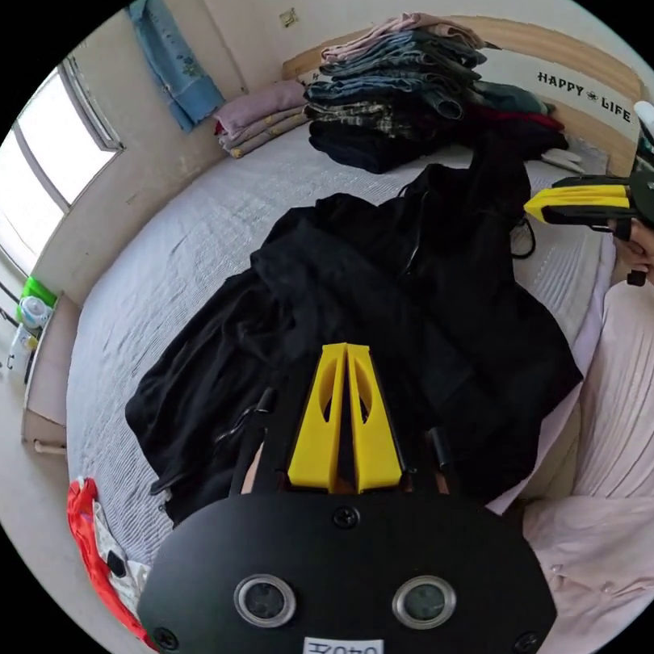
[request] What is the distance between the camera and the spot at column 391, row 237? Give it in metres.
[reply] 0.388 m
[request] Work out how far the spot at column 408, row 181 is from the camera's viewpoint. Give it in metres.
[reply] 0.524 m
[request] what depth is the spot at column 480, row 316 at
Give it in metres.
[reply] 0.265 m
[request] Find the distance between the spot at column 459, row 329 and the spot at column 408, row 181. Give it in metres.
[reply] 0.479 m
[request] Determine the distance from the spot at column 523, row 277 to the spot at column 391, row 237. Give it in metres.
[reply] 0.248 m
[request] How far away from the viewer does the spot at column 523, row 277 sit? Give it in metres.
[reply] 0.288 m
